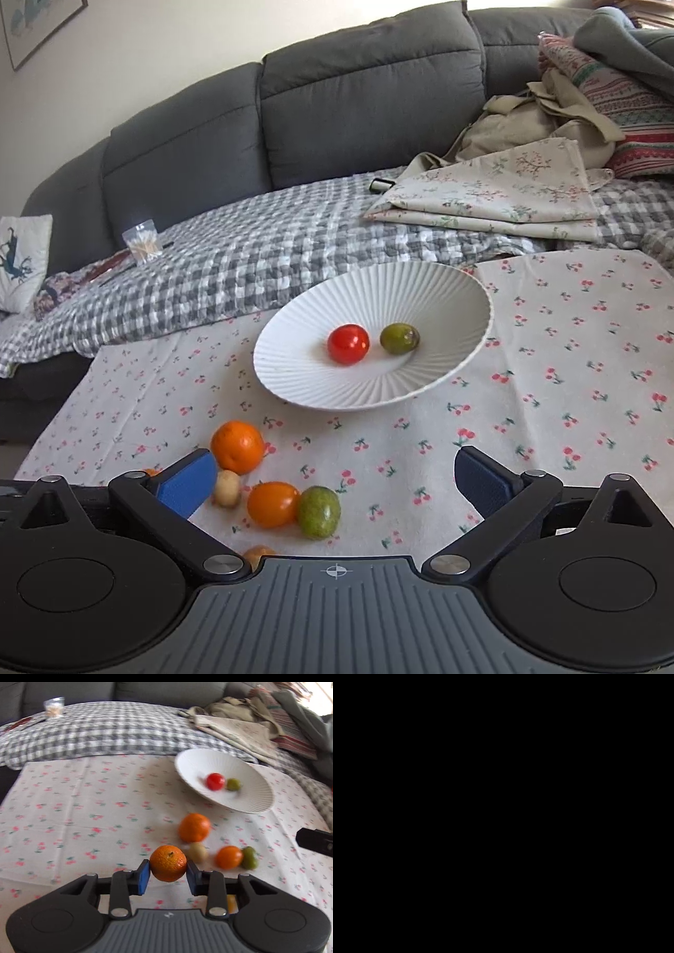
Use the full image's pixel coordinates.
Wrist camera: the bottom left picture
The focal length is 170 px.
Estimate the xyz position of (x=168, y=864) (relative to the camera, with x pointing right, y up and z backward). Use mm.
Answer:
(2, -37, -127)

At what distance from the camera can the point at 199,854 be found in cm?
20.4

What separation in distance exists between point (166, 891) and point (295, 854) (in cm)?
26.0

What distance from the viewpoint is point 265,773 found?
419mm

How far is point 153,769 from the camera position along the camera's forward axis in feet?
1.140

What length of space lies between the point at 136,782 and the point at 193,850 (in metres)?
0.175

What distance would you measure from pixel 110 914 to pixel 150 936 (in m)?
0.021

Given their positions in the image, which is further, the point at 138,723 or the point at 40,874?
the point at 138,723

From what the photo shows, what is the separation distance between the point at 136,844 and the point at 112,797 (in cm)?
10.3

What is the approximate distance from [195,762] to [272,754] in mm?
336

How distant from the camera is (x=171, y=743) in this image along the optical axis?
0.390 m

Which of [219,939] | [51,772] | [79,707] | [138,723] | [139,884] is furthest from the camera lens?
[79,707]

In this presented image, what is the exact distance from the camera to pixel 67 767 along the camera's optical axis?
1.056 feet

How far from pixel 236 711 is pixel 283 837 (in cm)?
61.0

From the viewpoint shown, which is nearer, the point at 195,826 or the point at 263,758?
the point at 195,826

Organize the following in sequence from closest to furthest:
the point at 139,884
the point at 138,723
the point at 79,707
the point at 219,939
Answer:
1. the point at 219,939
2. the point at 139,884
3. the point at 138,723
4. the point at 79,707

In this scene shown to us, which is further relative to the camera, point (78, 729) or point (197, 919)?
point (78, 729)

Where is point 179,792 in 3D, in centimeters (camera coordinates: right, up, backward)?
(2.4, 4.7, -30.7)

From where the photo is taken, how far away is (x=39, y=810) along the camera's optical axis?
0.229 metres

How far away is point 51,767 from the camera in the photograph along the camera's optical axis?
0.313 m

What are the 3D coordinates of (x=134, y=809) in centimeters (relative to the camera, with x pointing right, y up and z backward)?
(-5.1, 1.3, -26.3)

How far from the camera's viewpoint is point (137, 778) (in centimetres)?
31.8

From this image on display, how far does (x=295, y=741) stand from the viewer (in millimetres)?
504
